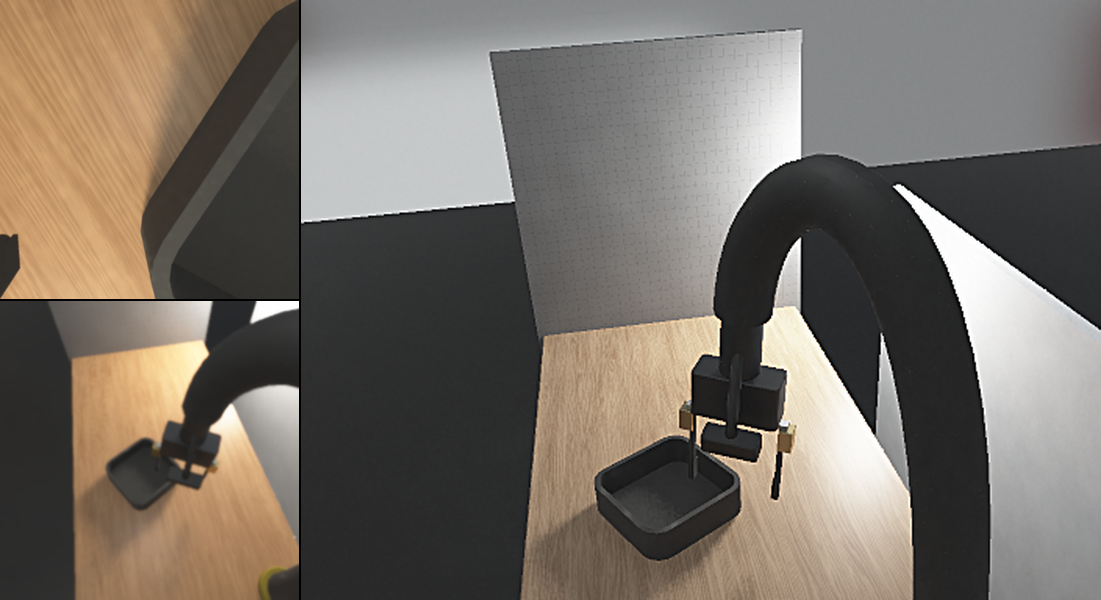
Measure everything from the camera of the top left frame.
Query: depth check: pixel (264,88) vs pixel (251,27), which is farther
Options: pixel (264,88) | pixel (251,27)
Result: pixel (251,27)
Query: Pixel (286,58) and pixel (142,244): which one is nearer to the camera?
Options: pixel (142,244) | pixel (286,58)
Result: pixel (286,58)
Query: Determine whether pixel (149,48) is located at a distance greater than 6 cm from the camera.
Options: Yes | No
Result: Yes
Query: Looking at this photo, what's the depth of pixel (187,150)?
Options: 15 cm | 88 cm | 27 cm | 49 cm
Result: 15 cm
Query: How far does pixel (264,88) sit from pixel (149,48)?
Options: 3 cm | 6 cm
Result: 6 cm
